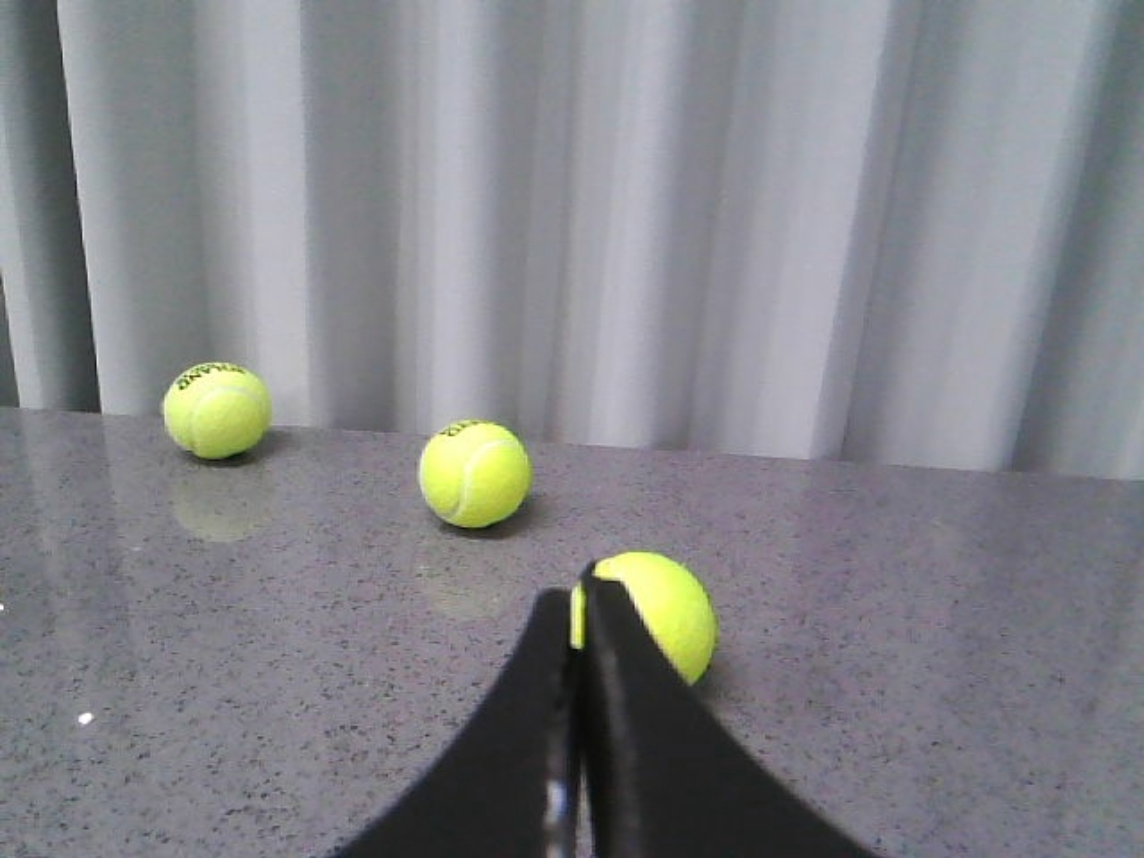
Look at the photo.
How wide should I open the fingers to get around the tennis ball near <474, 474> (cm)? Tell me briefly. The tennis ball near <474, 474> has a width of 6.7 cm.
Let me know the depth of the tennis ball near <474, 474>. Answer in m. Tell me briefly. From where the picture was taken, the tennis ball near <474, 474> is about 0.514 m away.
